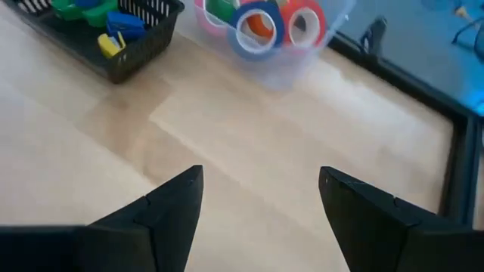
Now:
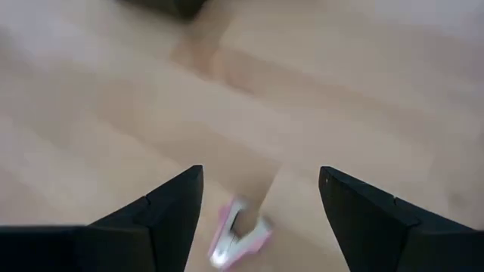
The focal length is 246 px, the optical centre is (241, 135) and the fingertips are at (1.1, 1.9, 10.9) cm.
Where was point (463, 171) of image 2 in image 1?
out of view
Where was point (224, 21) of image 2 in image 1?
[160, 95]
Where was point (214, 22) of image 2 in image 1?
[148, 93]
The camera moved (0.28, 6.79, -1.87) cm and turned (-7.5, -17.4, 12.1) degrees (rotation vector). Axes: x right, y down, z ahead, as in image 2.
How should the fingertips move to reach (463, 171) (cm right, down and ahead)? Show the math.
Same point in image 1: out of view, so can't triangulate
Depth ≈ 20.0 cm
Right of the camera ≈ 18.3 cm
Down from the camera ≈ 3.0 cm
From the fingertips = (right, down, depth) - fingertips = (18.3, 3.0, 20.0) - (1.1, 1.9, 10.9) = (17.2, 1.1, 9.1) cm
Between the fingers? no
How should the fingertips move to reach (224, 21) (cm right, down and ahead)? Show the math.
Same point in image 1: (160, 95)
Lens distortion: small
Corrected for the turn = (160, 95) rotated by (7.5, 17.4, -12.1) degrees = (226, 74)
Parallax in y = 74 - 21 = 53 px
Pixels from centre = 74 - 135 = -61 px
Depth = (focal length * move down - pixels from centre * move ahead) / parallax = (246 * 6.79 - (-61) * (-1.87)) / 53 = (1670.34 - 114.07) / 53 = 1556.27 / 53 = 29.4 cm
Right of the camera ≈ -1.9 cm
Down from the camera ≈ -13.7 cm
From the fingertips = (right, down, depth) - fingertips = (-1.9, -13.7, 29.4) - (1.1, 1.9, 10.9) = (-3.0, -15.6, 18.5) cm
Between the fingers? no
